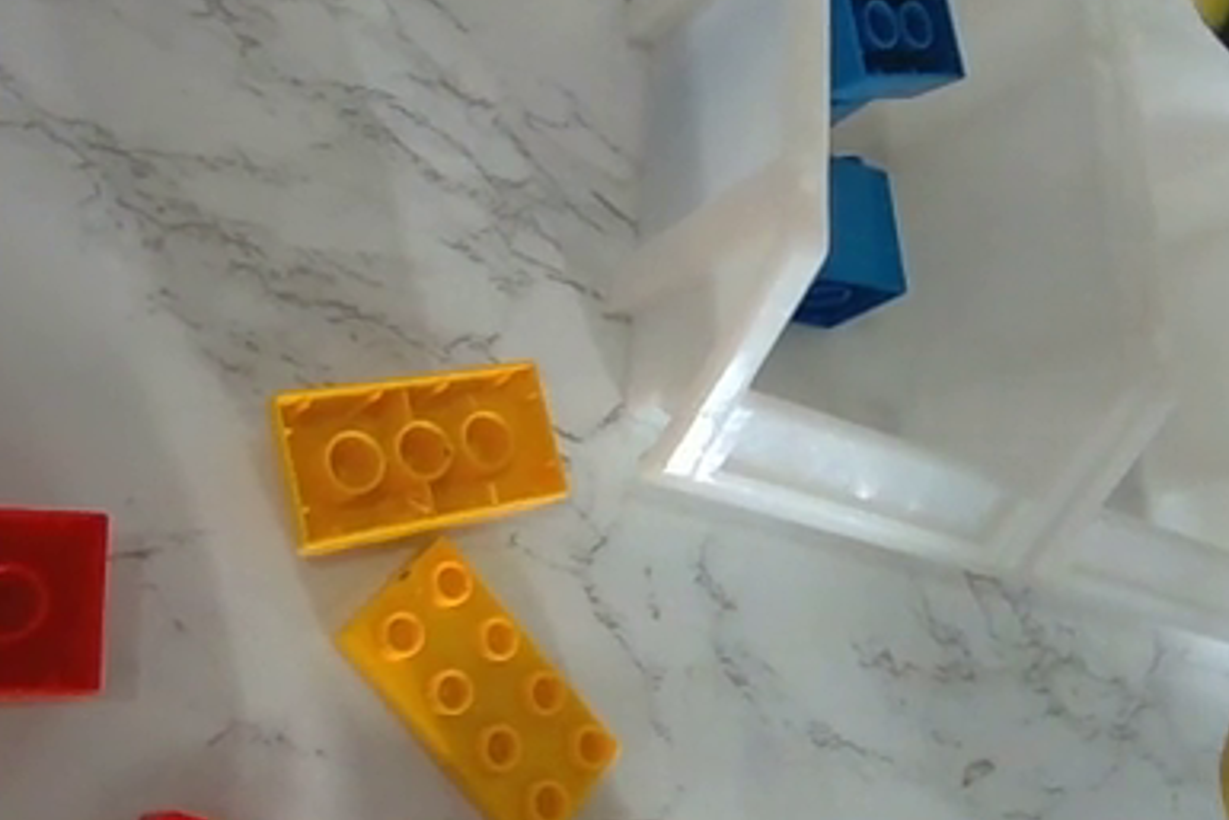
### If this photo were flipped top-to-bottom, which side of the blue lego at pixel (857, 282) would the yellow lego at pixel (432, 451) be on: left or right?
left

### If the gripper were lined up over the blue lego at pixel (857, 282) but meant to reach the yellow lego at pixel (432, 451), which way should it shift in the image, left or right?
left

